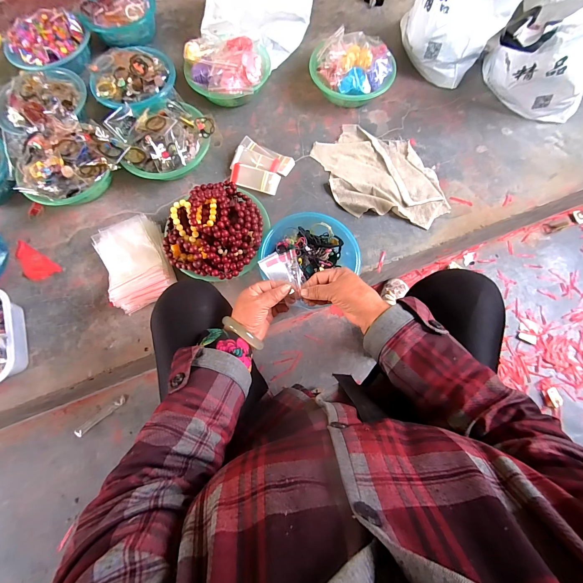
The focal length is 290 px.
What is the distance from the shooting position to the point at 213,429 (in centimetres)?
34.1

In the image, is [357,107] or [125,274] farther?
[357,107]

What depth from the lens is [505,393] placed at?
12.13 inches

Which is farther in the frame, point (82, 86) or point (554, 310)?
point (554, 310)

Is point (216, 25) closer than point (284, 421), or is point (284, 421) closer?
point (284, 421)

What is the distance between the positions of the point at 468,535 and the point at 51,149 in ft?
3.226

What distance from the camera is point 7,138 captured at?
702 millimetres

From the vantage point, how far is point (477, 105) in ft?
2.884

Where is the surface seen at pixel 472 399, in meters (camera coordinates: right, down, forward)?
(0.199, 0.119, 0.316)

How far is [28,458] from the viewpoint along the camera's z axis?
0.781 metres

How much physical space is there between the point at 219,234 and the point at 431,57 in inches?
33.66

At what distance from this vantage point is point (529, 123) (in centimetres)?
86.9

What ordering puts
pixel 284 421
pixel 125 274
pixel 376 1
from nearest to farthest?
pixel 284 421 < pixel 125 274 < pixel 376 1

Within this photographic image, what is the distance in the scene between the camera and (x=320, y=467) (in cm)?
22.7

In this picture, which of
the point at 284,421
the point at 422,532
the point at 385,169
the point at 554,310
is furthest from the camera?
the point at 554,310

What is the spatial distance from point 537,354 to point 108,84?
1422 mm

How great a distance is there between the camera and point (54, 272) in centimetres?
70.9

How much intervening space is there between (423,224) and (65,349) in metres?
0.927

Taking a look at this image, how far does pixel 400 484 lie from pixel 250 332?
0.870 feet

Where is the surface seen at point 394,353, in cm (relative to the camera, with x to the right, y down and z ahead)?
(13.0, 7.8, 36.5)

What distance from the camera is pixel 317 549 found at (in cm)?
17.1

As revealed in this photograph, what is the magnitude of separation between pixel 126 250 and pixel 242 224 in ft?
0.978

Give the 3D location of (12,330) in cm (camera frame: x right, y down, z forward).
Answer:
(-59.1, 8.3, 60.8)
